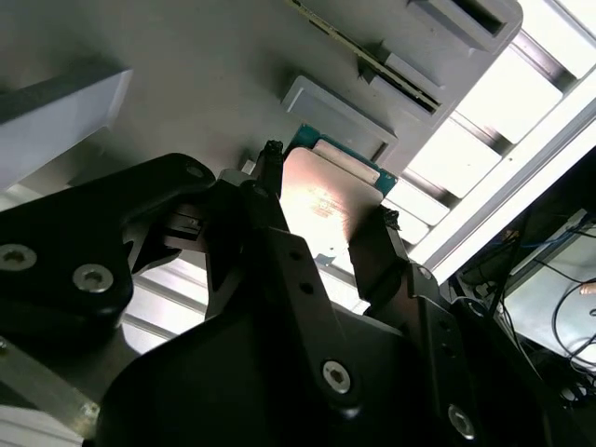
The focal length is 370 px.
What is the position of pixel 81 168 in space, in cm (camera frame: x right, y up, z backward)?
(-11.8, 2.9, -20.1)

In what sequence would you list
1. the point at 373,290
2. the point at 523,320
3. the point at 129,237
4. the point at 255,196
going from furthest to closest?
1. the point at 523,320
2. the point at 373,290
3. the point at 255,196
4. the point at 129,237

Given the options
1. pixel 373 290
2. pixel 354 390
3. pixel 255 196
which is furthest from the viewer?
pixel 373 290

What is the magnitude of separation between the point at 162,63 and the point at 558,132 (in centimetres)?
20.4

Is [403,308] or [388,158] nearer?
[403,308]

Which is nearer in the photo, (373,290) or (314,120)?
(373,290)

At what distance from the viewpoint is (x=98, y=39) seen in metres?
0.167

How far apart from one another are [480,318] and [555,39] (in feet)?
0.480

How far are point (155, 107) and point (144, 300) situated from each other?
0.142 m

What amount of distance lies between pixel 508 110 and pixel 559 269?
3.964 ft

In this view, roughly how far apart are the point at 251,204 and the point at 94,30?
12.9cm

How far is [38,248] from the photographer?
6.4cm

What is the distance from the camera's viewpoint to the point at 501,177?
0.681ft

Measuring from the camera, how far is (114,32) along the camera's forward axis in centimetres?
16.5

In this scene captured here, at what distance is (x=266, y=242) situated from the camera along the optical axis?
8.6 centimetres

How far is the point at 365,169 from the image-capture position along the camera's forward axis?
0.141m

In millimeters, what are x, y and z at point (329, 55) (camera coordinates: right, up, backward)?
(15, 76, -168)

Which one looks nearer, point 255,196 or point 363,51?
point 255,196

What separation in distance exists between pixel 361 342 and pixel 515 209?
0.598 ft

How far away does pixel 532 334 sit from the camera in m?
1.308

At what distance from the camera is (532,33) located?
0.169 metres

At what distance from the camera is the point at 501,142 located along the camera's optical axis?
197 mm

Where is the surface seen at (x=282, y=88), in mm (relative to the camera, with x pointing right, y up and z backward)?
(-7, 64, -177)
